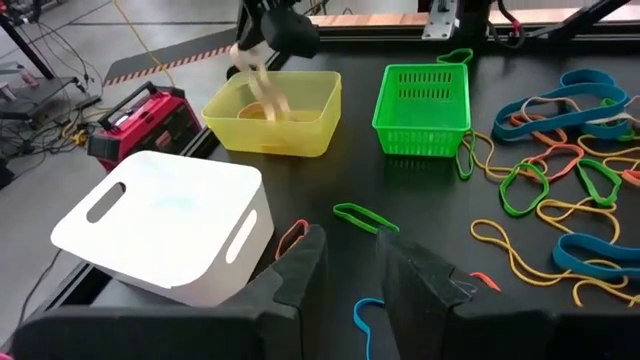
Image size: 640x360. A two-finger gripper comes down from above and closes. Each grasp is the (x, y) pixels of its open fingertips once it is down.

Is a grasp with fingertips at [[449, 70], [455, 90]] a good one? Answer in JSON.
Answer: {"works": false, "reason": "finger_hits_object"}

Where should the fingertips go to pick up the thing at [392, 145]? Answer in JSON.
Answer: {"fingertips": [[449, 111], [473, 111]]}

